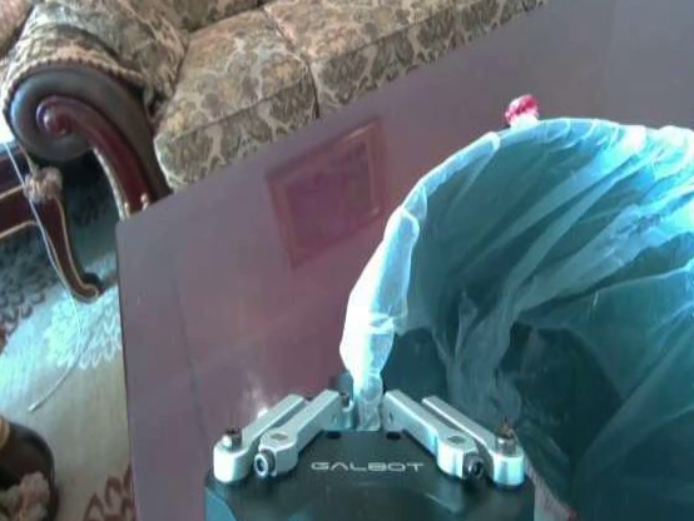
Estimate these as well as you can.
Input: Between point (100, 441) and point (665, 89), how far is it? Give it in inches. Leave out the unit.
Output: 60.7
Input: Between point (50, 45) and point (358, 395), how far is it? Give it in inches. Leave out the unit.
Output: 51.3
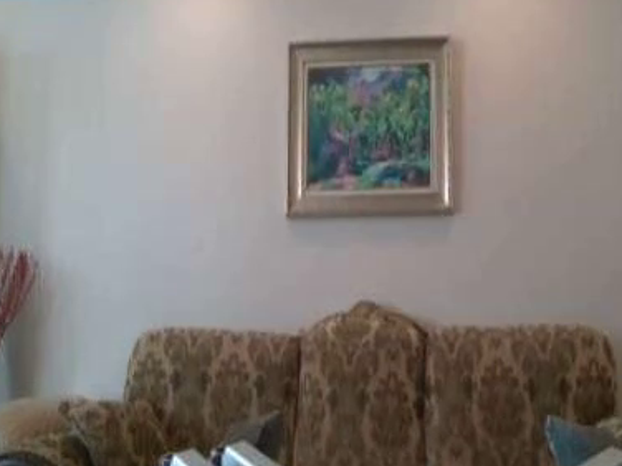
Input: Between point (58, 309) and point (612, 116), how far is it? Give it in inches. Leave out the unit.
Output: 108.3
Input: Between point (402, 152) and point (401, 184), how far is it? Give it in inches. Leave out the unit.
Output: 4.5
